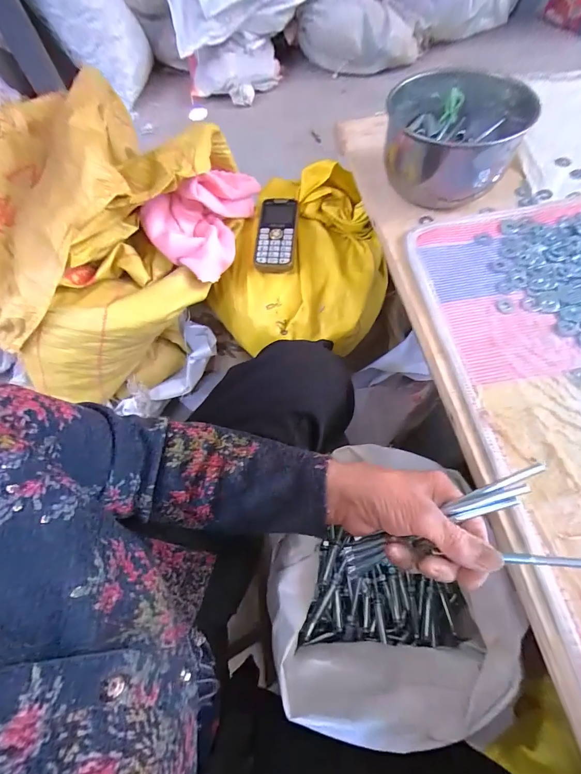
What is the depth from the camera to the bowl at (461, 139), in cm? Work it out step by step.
Edge pixels: (386, 113), (540, 113)
Physical size parallel to the image plane: about 19.8 cm
Apparent size = 540 - 386 = 154 px
Focal length: about 350 px
Depth = focal length * physical size / apparent size = 350 * 19.8 / 154 = 45.0 cm
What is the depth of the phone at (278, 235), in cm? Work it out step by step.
Edge pixels: (280, 199), (272, 272)
Physical size parallel to the image plane: about 10.9 cm
Apparent size = sqrt((280 - 272)^2 + (272 - 199)^2) = 73 px
Depth = focal length * physical size / apparent size = 350 * 10.9 / 73 = 52.3 cm
